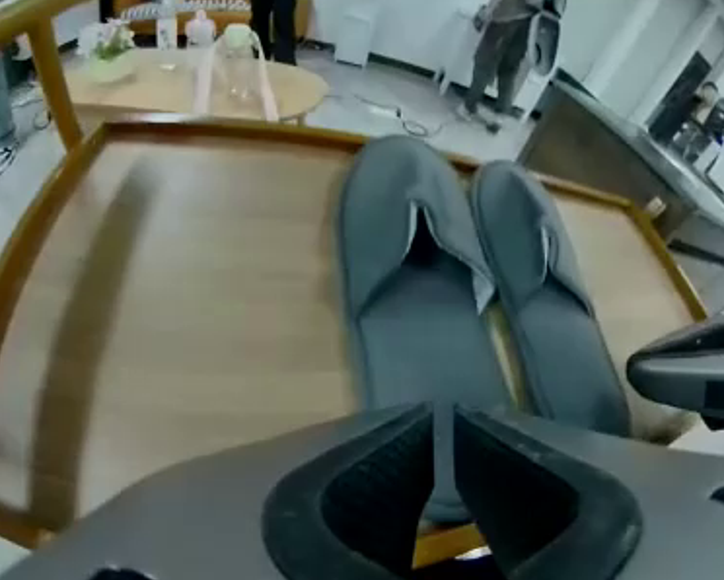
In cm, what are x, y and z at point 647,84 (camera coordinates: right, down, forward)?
(335.6, -256.1, 199.4)

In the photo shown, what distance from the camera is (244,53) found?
2.060ft

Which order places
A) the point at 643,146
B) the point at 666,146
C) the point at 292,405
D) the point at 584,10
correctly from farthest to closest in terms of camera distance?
1. the point at 584,10
2. the point at 666,146
3. the point at 643,146
4. the point at 292,405

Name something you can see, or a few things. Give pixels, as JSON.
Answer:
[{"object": "hairline slit", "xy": [438, 440]}]

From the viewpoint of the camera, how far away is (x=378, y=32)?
2192 millimetres

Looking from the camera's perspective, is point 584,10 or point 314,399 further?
point 584,10

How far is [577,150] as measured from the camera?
44.6 cm

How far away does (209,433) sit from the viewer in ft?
0.45

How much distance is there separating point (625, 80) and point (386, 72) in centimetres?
292.4

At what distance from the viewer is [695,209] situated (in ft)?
0.72

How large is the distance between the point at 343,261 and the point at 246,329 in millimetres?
71

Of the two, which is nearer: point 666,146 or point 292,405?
point 292,405

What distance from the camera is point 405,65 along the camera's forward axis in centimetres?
242.3

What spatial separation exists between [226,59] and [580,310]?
0.92 m

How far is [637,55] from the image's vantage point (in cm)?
177.2

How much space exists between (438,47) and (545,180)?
117.03 inches

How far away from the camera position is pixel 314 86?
82.4cm

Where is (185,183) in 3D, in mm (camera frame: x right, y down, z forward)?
(-134, -75, 207)
